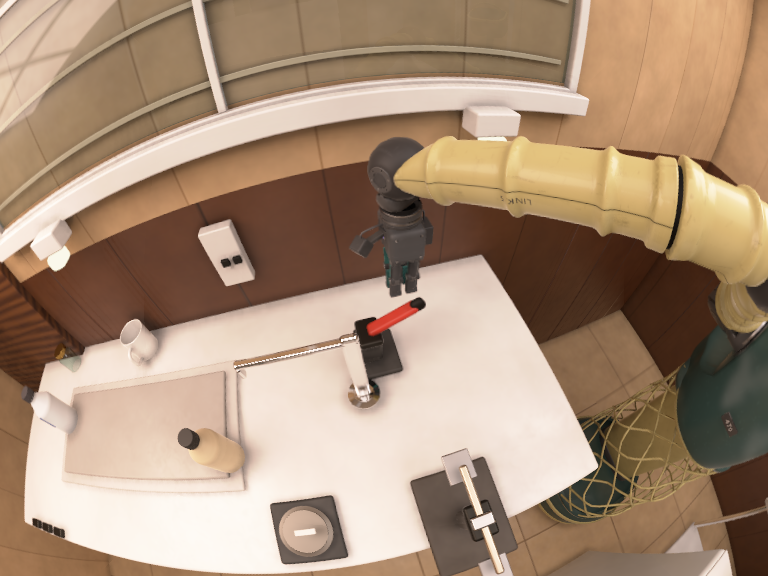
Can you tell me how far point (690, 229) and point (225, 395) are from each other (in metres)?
0.835

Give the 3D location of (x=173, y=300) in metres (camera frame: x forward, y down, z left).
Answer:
(0.716, 0.035, 0.589)

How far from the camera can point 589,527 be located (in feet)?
3.152

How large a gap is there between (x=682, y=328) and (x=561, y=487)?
1.693m

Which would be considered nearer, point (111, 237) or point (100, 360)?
point (111, 237)

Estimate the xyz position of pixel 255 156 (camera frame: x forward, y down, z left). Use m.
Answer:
(0.519, -0.254, 0.248)

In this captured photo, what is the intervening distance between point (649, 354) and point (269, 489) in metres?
2.349

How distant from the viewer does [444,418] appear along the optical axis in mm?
603

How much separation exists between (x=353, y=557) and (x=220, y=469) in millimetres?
313

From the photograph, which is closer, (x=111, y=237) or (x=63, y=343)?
(x=111, y=237)

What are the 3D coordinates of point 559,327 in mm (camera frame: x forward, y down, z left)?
(1607, 235, -1045)

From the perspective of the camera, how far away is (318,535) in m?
0.431

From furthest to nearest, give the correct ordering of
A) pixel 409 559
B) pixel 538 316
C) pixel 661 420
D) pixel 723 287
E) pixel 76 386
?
1. pixel 538 316
2. pixel 409 559
3. pixel 661 420
4. pixel 76 386
5. pixel 723 287

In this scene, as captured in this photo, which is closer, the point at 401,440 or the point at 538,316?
the point at 401,440

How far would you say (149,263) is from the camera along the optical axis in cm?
60.6

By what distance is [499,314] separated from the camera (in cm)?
76.9

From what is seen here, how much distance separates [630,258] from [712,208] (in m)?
1.562

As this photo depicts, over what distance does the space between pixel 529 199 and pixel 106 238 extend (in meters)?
0.836

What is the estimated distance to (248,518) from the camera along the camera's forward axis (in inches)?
18.14

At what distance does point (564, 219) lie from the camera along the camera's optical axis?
24.8cm

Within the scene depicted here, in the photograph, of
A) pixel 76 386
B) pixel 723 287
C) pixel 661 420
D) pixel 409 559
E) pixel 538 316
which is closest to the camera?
pixel 723 287

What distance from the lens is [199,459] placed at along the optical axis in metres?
0.430

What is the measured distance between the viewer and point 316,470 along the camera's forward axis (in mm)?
538
